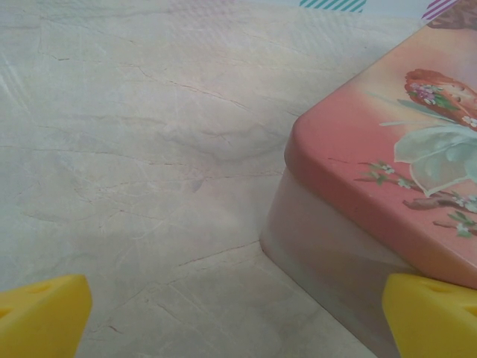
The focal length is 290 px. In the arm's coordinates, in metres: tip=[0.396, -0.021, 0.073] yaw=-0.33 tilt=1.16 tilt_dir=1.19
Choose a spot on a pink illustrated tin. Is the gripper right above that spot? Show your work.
Pink illustrated tin: pixel (387, 171)
Spot straight below the gripper: (222, 333)
Offset right in the image: about 0.043 m
Offset up in the image: about 0.028 m
Image right, in the arm's axes = (cos(yaw), sin(yaw)) = (cos(-0.33), sin(-0.33)) = (0.946, -0.324)
Image up, in the arm's axes = (-sin(yaw), cos(yaw)) = (0.324, 0.946)
Move = offset right * image right + offset up * image up = 0.043 * (0.946, -0.324) + 0.028 * (0.324, 0.946) = (0.050, 0.013) m
New position = tip + move = (0.396, -0.021) + (0.050, 0.013) = (0.446, -0.008) m
Distance to move = sqrt(0.050^2 + 0.013^2) = 0.052 m
Lined up (within 0.02 m)? 0.052 >= 0.02, so no
